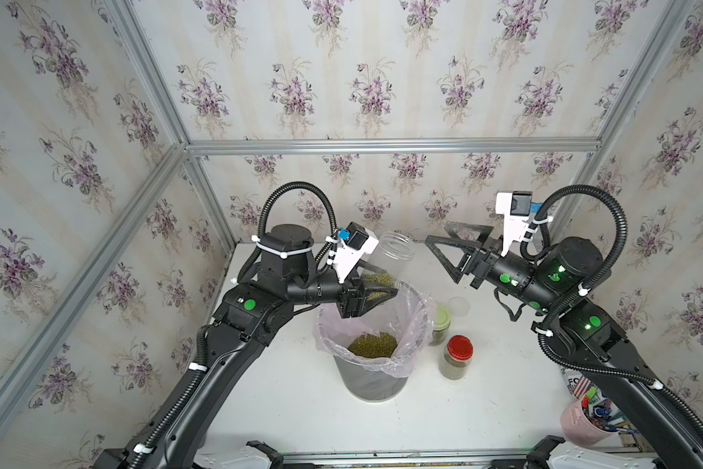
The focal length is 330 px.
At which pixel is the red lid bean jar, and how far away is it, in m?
(458, 350), 0.823 m
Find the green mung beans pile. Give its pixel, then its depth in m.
(379, 344), 0.925 m
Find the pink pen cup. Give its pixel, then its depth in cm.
(574, 424), 76.0 cm
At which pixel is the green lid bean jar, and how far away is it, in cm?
(443, 321), 89.5 cm
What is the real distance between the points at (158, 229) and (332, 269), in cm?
60.9
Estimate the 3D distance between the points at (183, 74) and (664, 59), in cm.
116.3
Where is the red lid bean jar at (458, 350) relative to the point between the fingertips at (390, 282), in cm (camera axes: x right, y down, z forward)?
17.3, 17.3, 22.2
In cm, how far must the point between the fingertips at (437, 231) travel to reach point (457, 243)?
7.2
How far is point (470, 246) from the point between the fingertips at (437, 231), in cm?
9.0
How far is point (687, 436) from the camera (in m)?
0.393
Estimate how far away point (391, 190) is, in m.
1.117
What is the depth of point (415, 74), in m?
0.862
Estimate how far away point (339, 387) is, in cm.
88.1
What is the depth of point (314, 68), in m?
0.846
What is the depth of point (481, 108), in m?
0.926
